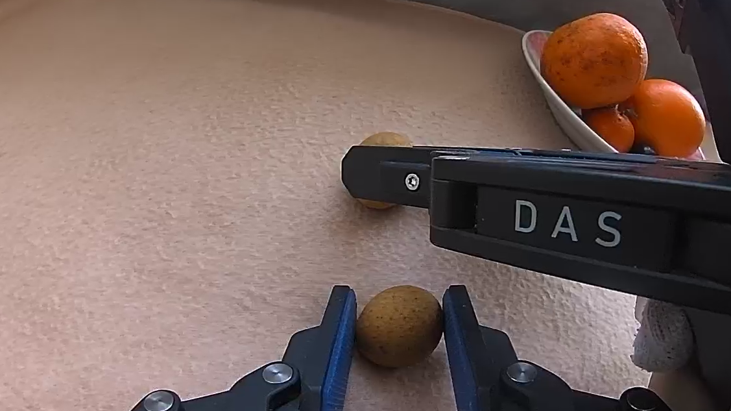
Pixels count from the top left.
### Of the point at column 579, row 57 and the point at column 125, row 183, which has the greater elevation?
The point at column 579, row 57

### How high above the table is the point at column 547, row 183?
About 3.3 inches

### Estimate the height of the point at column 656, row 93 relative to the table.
About 2.1 inches

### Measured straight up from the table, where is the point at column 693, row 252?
About 3.7 inches

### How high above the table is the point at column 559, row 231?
About 3.2 inches

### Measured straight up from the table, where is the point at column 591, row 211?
About 3.4 inches

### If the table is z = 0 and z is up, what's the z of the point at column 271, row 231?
About 0.0 inches

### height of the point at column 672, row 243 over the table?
About 3.6 inches

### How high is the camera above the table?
About 4.7 inches

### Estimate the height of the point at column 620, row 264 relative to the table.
About 3.3 inches

